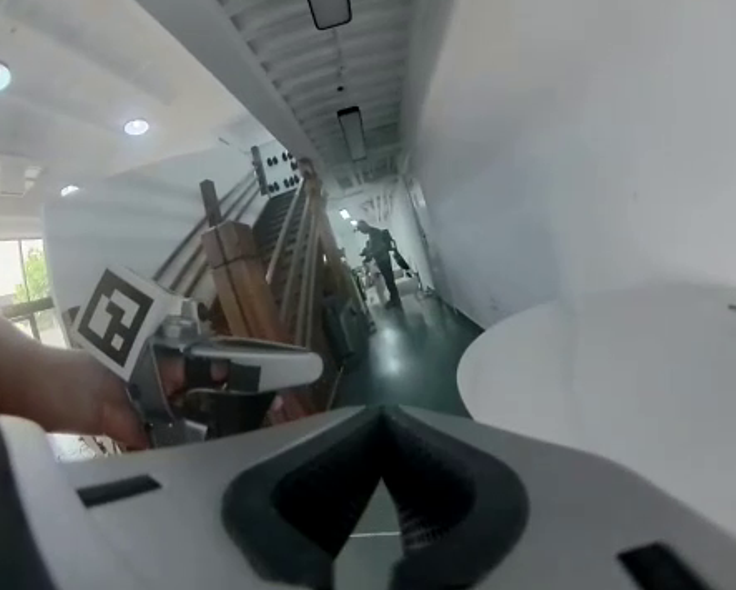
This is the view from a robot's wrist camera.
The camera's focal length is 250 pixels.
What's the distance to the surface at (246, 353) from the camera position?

0.171 m

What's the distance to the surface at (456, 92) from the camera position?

1.152 m

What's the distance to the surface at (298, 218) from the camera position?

2.174 m

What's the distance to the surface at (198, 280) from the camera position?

2.472 m

